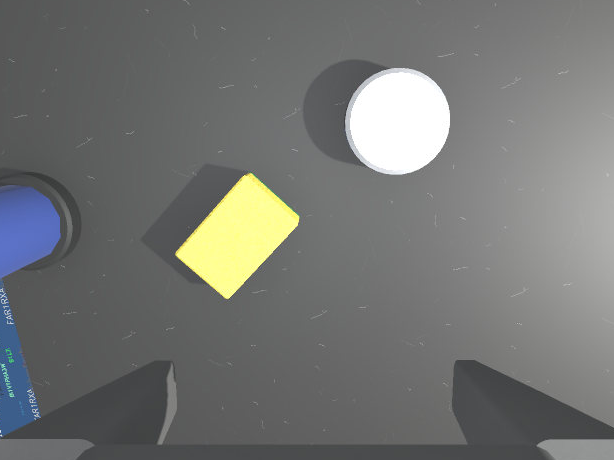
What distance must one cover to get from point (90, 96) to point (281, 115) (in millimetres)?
171

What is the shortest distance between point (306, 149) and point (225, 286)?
0.464 ft

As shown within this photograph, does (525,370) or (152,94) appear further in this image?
(525,370)

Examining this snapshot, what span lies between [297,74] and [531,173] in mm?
224

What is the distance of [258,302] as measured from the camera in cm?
46.8

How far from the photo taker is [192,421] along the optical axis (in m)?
0.50

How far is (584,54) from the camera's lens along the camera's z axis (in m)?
0.41

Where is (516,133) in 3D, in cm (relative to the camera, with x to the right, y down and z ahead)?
(18.3, -8.4, 42.5)

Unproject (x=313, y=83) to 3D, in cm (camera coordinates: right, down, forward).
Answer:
(0.6, -12.7, 42.2)

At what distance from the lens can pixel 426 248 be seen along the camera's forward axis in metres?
0.45

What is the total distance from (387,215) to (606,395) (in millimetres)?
282

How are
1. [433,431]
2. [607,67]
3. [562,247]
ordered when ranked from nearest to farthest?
1. [607,67]
2. [562,247]
3. [433,431]

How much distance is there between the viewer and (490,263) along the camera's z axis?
1.479 ft

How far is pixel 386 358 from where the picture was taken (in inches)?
18.71

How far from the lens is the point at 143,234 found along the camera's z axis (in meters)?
0.46

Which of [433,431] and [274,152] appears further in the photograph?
[433,431]

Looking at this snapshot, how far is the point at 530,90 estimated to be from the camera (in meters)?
0.42

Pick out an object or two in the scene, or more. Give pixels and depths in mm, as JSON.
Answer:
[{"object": "can", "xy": [397, 121], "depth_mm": 392}, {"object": "sponge", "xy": [238, 235], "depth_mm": 419}]
